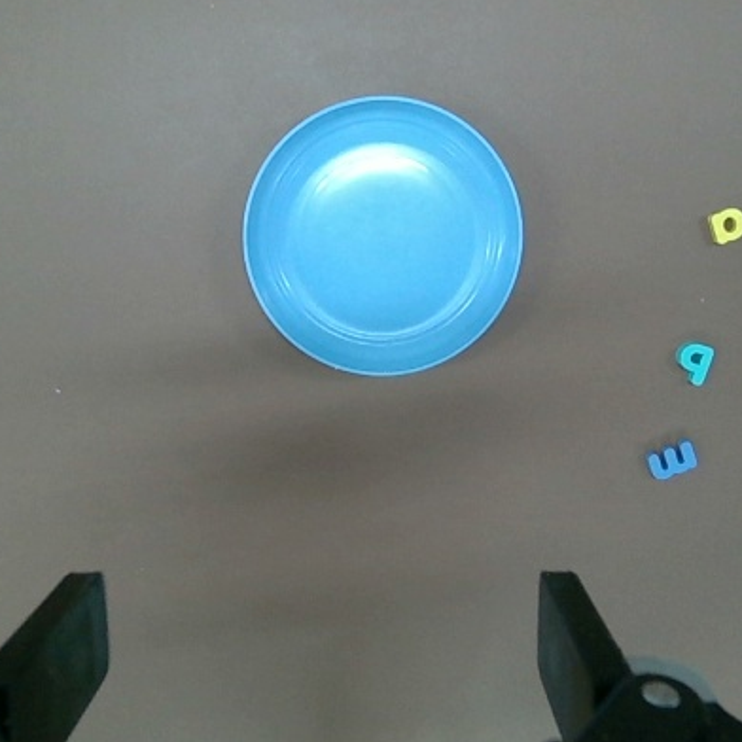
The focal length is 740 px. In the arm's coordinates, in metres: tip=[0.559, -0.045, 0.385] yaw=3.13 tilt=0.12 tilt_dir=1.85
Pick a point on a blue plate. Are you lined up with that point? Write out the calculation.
Blue plate: at (385, 209)
Spot straight below the gripper: (338, 291)
Error right in the image: about 0.035 m
Error up in the image: about 0.059 m
Image right, in the arm's axes = (cos(yaw), sin(yaw)) = (cos(3.13), sin(3.13)) = (-1.000, 0.012)
Image up, in the arm's axes = (-sin(yaw), cos(yaw)) = (-0.012, -1.000)
Move = error right * image right + error up * image up = 0.035 * (-1.000, 0.012) + 0.059 * (-0.012, -1.000) = (-0.036, -0.059) m
Target = tip + move = (0.559, -0.045) + (-0.036, -0.059) = (0.523, -0.104) m
Distance to move = sqrt((-0.036)^2 + (-0.059)^2) = 0.069 m
Lined up (within 0.02 m)? 0.069 >= 0.02, so no
